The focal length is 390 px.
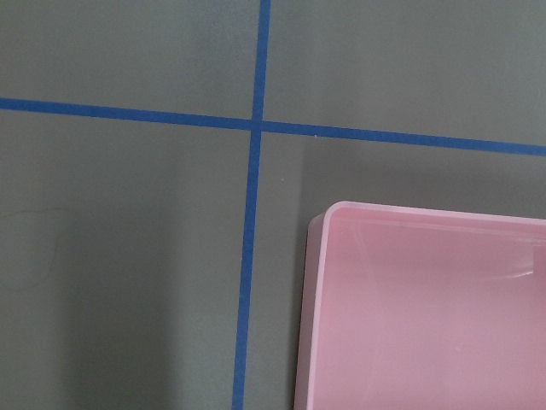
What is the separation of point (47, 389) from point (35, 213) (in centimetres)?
15.5

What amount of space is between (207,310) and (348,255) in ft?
0.46

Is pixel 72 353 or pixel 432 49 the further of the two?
pixel 432 49

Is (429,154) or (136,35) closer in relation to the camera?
(136,35)

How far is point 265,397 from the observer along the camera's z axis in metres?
0.36

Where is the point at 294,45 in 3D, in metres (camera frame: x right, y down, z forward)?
(0.020, -0.150, 0.375)

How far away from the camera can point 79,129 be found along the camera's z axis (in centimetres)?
35.2

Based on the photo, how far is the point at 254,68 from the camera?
14.57 inches

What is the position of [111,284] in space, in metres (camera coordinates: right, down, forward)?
(-0.145, 0.072, 0.352)

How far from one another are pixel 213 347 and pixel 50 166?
0.22m

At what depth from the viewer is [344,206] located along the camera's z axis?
0.890 ft

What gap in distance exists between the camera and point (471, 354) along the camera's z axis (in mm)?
382

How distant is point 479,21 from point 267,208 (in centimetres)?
28.5

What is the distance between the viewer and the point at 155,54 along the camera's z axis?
361 mm

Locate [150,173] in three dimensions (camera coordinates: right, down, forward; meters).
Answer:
(-0.112, -0.027, 0.358)

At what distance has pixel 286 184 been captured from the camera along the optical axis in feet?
1.22

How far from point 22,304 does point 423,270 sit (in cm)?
36.6

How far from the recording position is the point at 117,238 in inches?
13.90

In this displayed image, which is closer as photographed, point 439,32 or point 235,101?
point 235,101

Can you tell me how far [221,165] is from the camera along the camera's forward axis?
0.36 m

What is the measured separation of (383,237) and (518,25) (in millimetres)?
259
